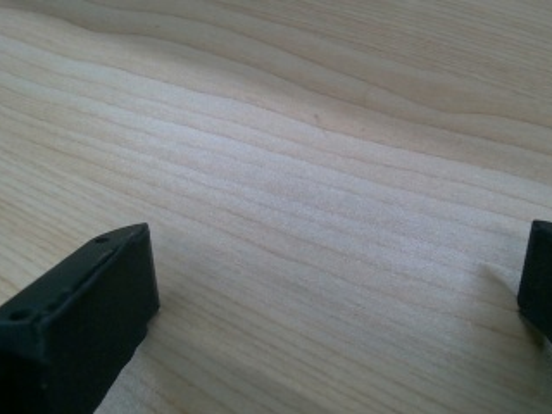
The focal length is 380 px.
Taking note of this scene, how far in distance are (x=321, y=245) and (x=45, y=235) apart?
3.04 inches

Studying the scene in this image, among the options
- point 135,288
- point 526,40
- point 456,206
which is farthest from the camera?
point 526,40

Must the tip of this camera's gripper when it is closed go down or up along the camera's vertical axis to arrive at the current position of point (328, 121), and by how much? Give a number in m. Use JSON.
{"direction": "up", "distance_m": 0.036}

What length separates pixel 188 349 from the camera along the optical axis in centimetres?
9.3

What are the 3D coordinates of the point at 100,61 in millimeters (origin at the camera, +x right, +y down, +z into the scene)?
(-63, -53, 140)

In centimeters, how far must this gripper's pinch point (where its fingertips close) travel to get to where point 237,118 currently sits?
5.0

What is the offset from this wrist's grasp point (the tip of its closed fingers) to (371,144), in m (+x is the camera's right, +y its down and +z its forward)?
(0.013, -0.028, 0.005)

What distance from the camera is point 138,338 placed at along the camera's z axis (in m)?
0.081

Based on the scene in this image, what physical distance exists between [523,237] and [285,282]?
2.65 inches

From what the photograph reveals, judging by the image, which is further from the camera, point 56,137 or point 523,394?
point 56,137

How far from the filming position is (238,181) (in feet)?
0.370

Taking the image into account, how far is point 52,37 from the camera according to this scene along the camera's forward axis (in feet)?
0.482

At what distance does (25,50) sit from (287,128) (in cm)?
10.4

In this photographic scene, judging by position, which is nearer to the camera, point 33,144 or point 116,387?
point 116,387

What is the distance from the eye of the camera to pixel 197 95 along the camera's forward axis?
129 mm

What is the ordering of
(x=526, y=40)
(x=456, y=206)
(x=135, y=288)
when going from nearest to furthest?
(x=135, y=288)
(x=456, y=206)
(x=526, y=40)

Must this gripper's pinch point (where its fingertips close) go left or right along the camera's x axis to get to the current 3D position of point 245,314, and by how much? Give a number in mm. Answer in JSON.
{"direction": "left", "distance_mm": 25}

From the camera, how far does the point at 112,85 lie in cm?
13.4

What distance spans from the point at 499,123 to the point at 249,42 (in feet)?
0.302

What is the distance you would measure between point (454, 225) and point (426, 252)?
12 mm

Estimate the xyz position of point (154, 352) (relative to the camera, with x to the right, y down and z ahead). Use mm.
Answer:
(-29, 35, 93)

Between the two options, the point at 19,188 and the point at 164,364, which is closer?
the point at 164,364

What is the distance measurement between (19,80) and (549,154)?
0.179 meters

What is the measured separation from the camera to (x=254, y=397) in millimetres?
87

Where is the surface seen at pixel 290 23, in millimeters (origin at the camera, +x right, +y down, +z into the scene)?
(6, -70, 143)

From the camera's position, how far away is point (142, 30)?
14.6 centimetres

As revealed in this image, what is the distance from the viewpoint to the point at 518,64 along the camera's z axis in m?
0.127
